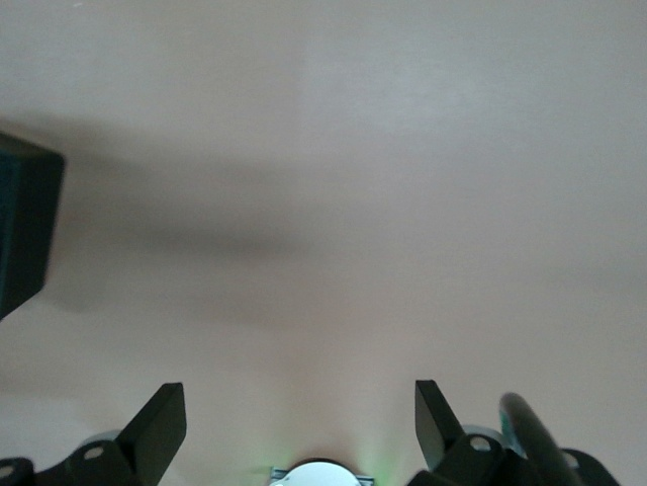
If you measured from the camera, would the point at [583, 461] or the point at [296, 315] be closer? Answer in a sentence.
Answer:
That would be the point at [583, 461].
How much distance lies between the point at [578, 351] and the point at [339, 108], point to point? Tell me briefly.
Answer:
Roughly 52.9 cm.
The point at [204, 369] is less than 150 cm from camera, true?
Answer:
Yes
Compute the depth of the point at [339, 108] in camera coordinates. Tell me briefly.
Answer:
51.8 cm or so.
